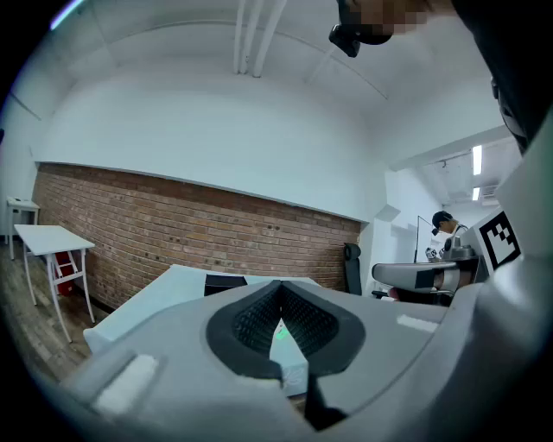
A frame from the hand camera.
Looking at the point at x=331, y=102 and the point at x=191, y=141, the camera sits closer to the point at x=191, y=141.
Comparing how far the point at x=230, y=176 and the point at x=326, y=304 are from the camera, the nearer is the point at x=326, y=304.
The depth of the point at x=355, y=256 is 112.3 cm.
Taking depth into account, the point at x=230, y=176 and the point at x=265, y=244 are 60.9 cm apart.
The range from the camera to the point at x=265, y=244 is 107.6 cm.
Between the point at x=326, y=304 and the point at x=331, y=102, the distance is 208.3 cm.
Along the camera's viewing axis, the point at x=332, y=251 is 128.8 cm out.
